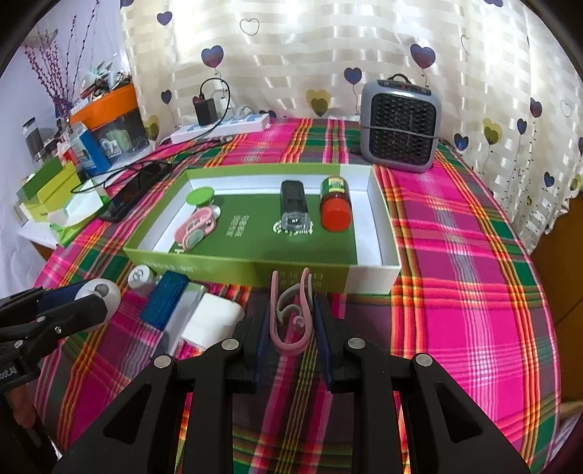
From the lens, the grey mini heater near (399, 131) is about 24.9 cm away.
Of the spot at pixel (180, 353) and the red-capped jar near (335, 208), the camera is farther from the red-capped jar near (335, 208).
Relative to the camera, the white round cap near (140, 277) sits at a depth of 17.0 cm.
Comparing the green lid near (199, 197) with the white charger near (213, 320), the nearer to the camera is the white charger.
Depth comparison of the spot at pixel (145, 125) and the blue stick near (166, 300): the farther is the spot at pixel (145, 125).
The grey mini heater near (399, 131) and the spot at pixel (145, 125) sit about 59.6 cm from each other.
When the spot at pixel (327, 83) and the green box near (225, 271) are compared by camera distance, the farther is the spot at pixel (327, 83).
